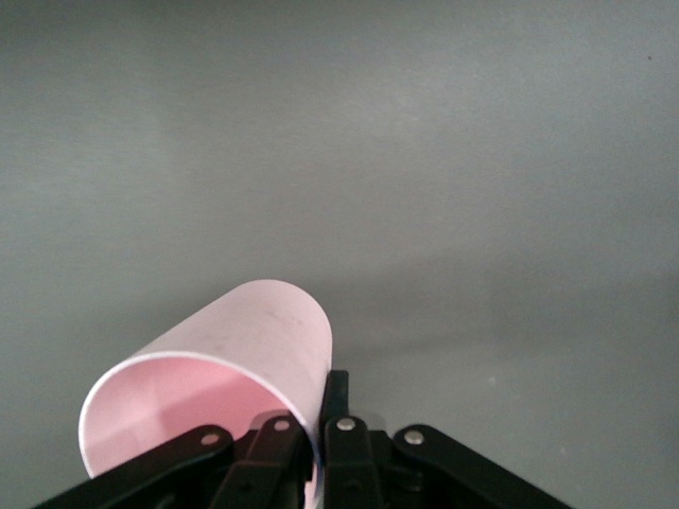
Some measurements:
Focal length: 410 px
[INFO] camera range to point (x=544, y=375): 0.313 meters
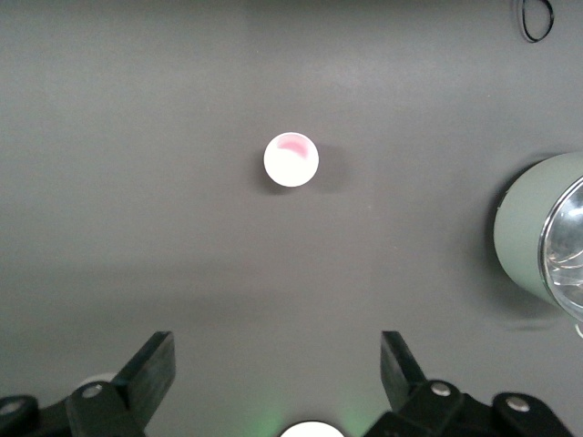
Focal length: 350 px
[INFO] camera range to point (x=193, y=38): 0.538 meters
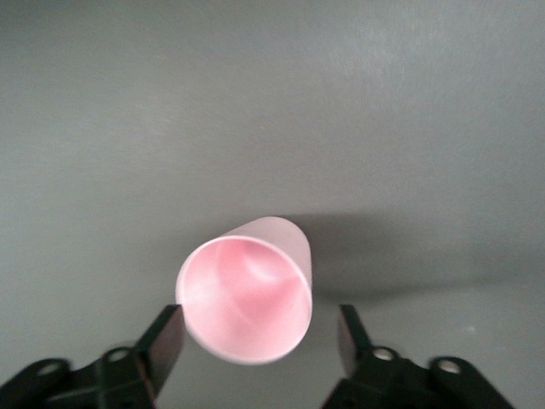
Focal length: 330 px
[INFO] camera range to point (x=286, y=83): 0.231 meters
